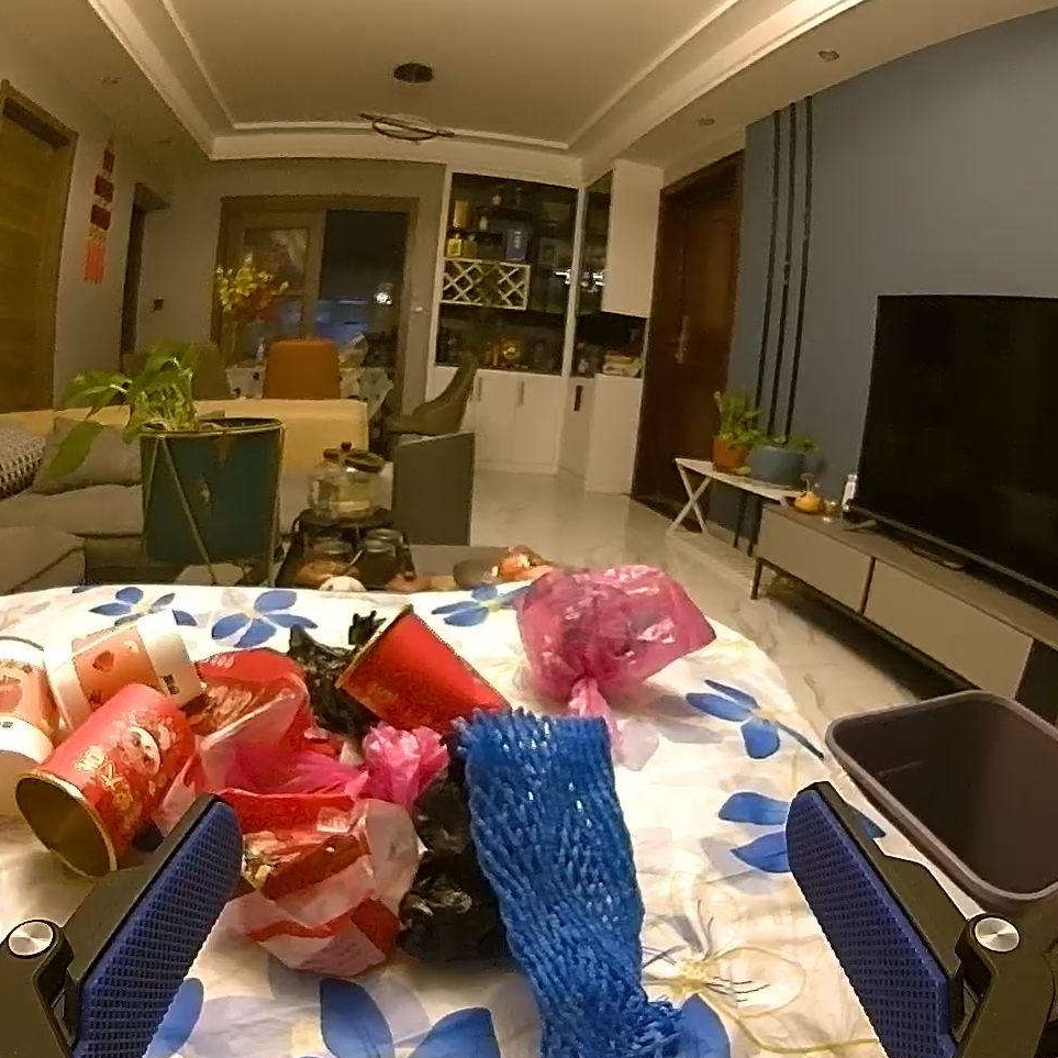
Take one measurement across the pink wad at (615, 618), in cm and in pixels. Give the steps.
Actual span ~ 10.9 cm
Opposite edges: (547, 695), (660, 570)
Span in pixels = sqrt((660 - 547)**2 + (695 - 570)**2) = 169 px
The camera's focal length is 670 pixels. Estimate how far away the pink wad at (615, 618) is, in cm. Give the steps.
Depth = focal length * actual span / span in pixels = 670 * 10.9 / 169 = 43.2 cm
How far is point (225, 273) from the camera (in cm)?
325.7
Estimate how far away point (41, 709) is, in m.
0.28
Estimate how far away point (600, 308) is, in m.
4.38
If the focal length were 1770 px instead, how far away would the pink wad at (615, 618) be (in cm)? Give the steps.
Depth = focal length * actual span / span in pixels = 1770 * 10.9 / 169 = 114.2 cm
